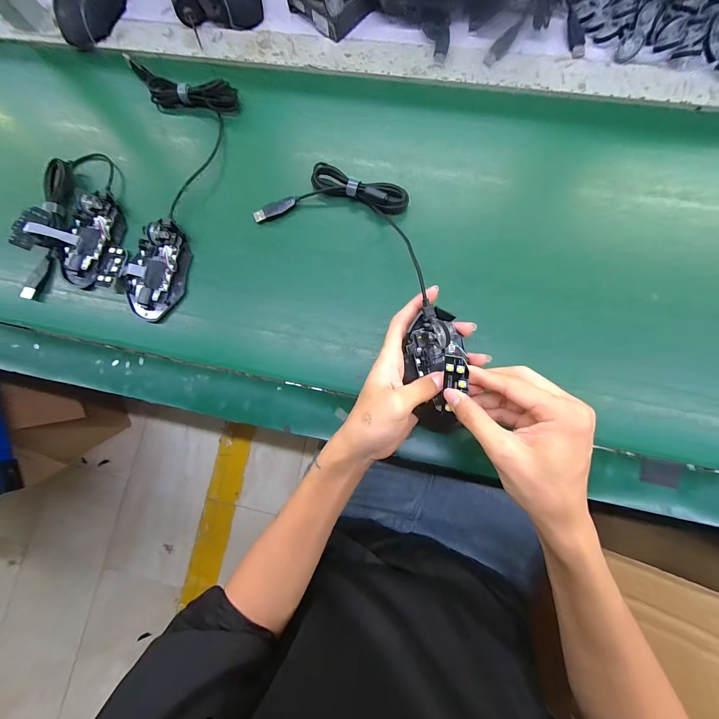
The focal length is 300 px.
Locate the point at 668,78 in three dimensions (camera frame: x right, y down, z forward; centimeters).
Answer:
(35.8, -32.5, 35.3)

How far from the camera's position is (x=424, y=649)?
26.0 centimetres

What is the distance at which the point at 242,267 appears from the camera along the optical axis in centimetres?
35.3

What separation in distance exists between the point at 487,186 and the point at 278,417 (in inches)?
13.87

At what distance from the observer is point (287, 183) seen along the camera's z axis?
36.8 cm

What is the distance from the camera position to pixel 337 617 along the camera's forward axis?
0.28 m

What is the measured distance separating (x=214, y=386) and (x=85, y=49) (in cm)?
53.0

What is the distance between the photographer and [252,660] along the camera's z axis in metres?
0.26

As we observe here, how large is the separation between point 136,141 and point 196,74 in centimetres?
23.6

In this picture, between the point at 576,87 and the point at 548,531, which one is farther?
the point at 576,87

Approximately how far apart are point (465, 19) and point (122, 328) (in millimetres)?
570

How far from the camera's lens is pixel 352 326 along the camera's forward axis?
34.0 cm

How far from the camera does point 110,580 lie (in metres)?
1.00

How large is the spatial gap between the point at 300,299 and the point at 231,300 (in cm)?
7.9

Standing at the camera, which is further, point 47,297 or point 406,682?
point 47,297

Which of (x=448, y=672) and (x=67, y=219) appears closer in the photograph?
(x=448, y=672)

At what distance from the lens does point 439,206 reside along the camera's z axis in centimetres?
35.5

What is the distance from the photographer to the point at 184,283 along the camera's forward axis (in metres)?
0.36

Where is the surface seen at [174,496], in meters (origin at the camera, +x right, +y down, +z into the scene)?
(-0.639, 0.475, 1.054)

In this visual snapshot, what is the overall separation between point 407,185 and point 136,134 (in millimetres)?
507

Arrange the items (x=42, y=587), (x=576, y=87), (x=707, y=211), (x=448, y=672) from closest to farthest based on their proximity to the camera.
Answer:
1. (x=448, y=672)
2. (x=707, y=211)
3. (x=576, y=87)
4. (x=42, y=587)

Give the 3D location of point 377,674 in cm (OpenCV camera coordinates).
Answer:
(1.4, 24.2, 23.4)

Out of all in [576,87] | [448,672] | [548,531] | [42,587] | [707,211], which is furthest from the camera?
[42,587]
